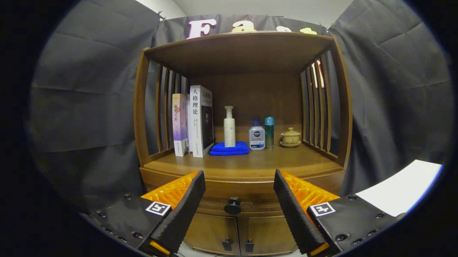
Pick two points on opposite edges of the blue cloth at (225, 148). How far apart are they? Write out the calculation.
Actual span ~ 12.5 cm
Edge pixels: (211, 149), (248, 148)
Span in pixels = sqrt((248 - 211)**2 + (149 - 148)**2) = 37 px
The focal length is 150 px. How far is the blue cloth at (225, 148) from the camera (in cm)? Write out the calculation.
Distance from the camera = focal length * actual span / span in pixels = 150 * 12.5 / 37 = 50.7 cm
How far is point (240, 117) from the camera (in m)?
0.637
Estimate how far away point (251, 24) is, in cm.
111.0
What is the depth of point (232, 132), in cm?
53.6
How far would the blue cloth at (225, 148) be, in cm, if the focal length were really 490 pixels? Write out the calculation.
Distance from the camera = focal length * actual span / span in pixels = 490 * 12.5 / 37 = 165.5 cm
